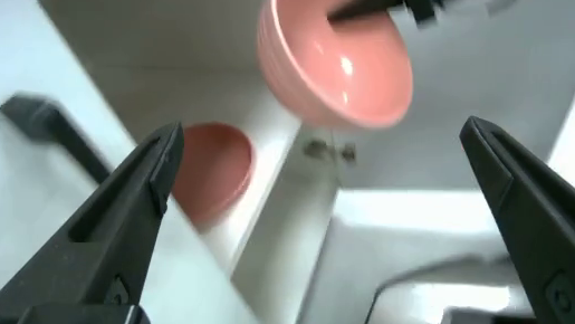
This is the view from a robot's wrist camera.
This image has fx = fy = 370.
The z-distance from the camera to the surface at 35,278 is 73 mm.
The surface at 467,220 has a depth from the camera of 814 mm.
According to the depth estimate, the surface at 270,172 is 476 mm from the camera.
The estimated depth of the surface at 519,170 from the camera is 100 mm.
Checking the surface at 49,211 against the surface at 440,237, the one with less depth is the surface at 49,211.
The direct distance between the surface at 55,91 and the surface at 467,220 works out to 839 mm.
